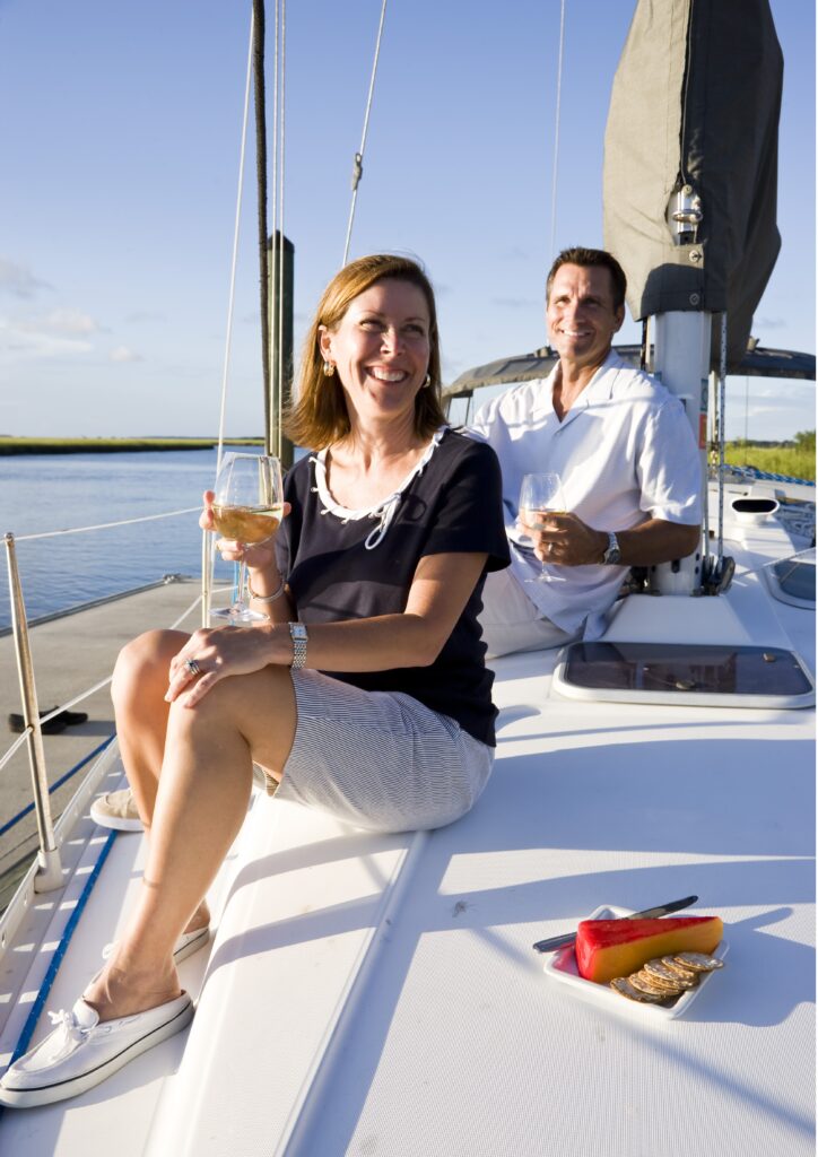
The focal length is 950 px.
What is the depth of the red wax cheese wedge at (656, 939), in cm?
121.0
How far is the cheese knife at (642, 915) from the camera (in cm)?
128.7
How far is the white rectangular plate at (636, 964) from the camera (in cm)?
116.8
